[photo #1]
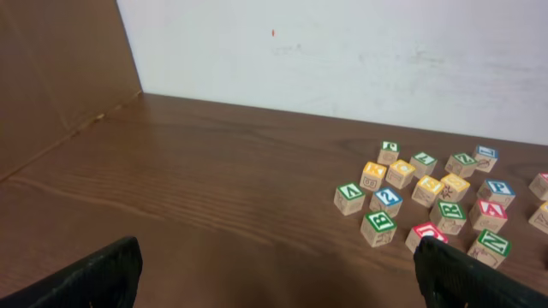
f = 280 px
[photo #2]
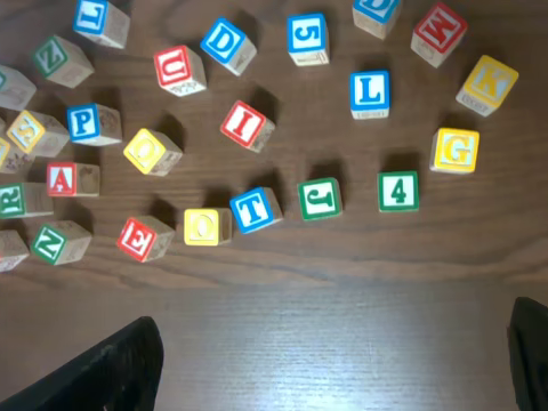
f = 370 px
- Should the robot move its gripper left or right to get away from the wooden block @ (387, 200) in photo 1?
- left
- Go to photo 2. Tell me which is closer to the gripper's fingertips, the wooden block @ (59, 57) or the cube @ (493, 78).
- the cube
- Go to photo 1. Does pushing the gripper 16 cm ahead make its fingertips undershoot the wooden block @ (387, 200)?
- yes
